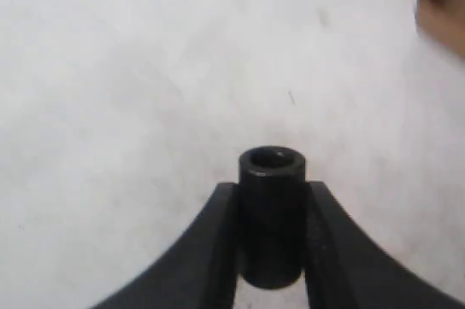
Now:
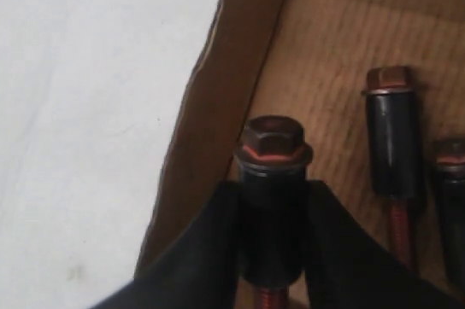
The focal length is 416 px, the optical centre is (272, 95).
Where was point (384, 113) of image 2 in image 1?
out of view
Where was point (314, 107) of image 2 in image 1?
out of view
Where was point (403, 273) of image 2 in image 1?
on the gripper
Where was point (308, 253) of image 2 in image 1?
on the gripper
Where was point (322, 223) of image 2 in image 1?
on the gripper
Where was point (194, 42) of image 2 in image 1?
out of view
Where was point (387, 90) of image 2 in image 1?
out of view
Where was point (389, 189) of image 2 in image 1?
out of view
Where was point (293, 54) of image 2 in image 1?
out of view
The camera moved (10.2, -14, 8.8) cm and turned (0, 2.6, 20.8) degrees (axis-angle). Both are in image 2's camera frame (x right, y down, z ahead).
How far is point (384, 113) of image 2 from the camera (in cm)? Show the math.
Same point in image 1: out of view, so can't triangulate
Estimated depth ≈ 14.5 cm
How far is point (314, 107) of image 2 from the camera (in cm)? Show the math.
Same point in image 1: out of view, so can't triangulate
Estimated depth ≈ 16.8 cm
